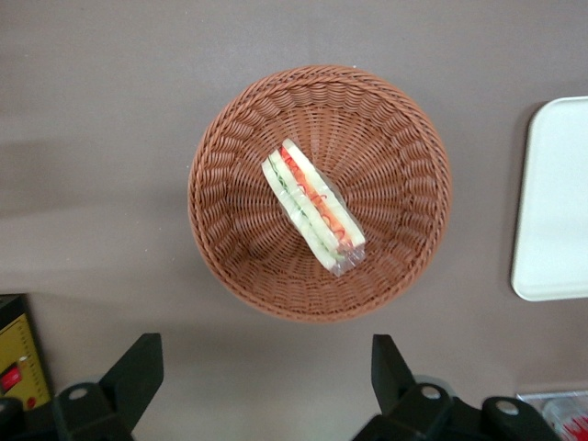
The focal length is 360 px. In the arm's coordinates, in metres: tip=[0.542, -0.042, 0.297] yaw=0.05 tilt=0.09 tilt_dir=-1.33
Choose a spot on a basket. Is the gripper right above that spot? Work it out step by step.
Basket: at (364, 133)
Going straight down, the gripper lands at: (280, 209)
Error right in the image ≈ 0.098 m
Error up in the image ≈ 0.089 m
Image right, in the arm's axes = (cos(yaw), sin(yaw)) = (cos(0.05), sin(0.05)) = (0.999, 0.050)
Image up, in the arm's axes = (-sin(yaw), cos(yaw)) = (-0.050, 0.999)
Move = error right · image right + error up · image up = 0.098 · (0.999, 0.050) + 0.089 · (-0.050, 0.999) = (0.093, 0.094) m
Target = tip + move = (0.542, -0.042) + (0.093, 0.094) = (0.635, 0.052) m
Length of the move = √(0.093² + 0.094²) = 0.132 m
Lined up (within 0.02 m)? 0.132 ≥ 0.02, so no
